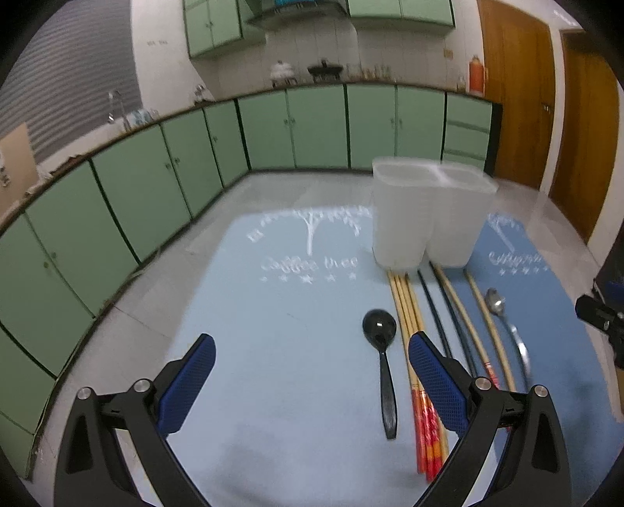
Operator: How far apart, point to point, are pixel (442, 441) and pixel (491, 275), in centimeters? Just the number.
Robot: 23.3
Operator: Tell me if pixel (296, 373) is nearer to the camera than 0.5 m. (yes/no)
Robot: Yes
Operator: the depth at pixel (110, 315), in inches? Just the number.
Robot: 36.6
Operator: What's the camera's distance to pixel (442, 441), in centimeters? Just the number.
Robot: 13.4
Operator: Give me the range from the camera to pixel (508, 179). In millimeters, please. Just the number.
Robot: 1744
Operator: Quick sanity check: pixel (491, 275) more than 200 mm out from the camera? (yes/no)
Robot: Yes
